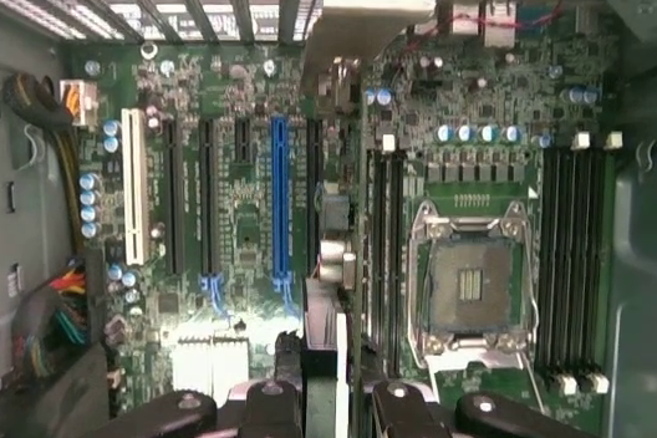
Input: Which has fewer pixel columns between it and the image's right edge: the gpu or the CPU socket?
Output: The CPU socket
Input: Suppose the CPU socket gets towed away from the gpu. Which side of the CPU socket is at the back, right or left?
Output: Left
